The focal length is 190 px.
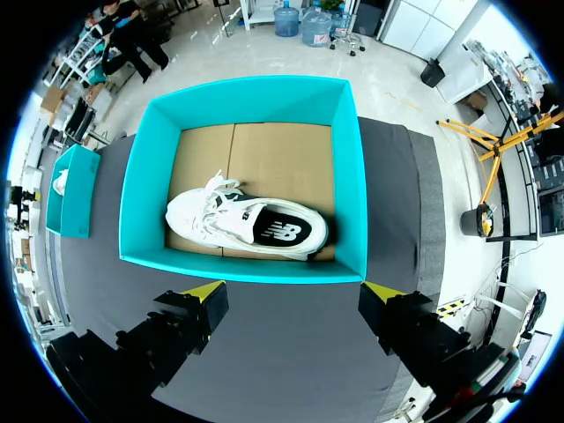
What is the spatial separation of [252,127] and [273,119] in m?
0.049

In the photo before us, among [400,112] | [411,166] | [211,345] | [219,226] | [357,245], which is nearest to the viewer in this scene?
[357,245]

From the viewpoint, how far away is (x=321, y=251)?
33.5cm

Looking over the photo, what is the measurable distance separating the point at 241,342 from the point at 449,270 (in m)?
1.613

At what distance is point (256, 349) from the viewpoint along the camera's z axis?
31.6cm

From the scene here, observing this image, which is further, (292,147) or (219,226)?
(292,147)

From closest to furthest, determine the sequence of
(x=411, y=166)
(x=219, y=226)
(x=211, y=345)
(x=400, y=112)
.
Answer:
1. (x=219, y=226)
2. (x=211, y=345)
3. (x=411, y=166)
4. (x=400, y=112)

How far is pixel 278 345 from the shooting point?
0.319 meters

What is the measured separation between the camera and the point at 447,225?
111.5cm

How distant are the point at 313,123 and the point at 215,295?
0.370 m

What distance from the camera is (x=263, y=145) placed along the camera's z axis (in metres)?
0.353

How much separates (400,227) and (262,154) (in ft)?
1.068

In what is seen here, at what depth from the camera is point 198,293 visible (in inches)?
3.38

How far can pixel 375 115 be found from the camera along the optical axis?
3.957 ft

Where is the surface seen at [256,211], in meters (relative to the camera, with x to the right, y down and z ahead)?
(-0.049, -0.008, 0.232)

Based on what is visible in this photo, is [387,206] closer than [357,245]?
No

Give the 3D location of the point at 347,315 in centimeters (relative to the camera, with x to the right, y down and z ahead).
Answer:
(10.8, 20.1, 32.8)

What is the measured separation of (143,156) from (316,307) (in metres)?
0.440

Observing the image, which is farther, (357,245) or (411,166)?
(411,166)

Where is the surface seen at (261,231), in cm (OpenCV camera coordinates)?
(-5.2, 2.3, 28.9)

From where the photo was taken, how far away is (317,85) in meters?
0.242

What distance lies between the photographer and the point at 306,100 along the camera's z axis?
0.285 meters

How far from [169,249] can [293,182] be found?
0.936 feet
